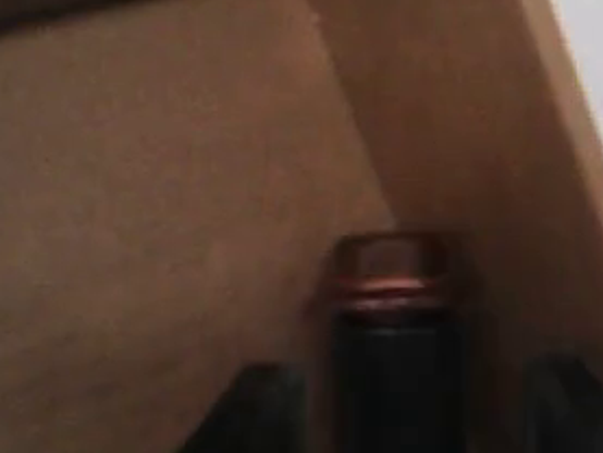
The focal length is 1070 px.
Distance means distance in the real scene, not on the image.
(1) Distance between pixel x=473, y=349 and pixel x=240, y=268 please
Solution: 3.5 cm
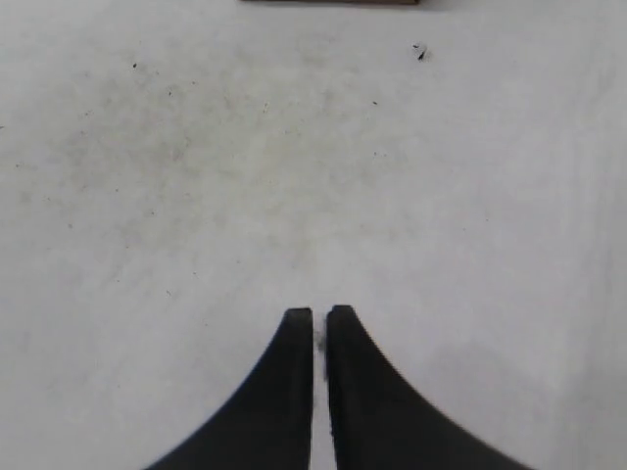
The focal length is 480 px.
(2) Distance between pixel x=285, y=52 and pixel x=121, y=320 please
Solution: 20.4 cm
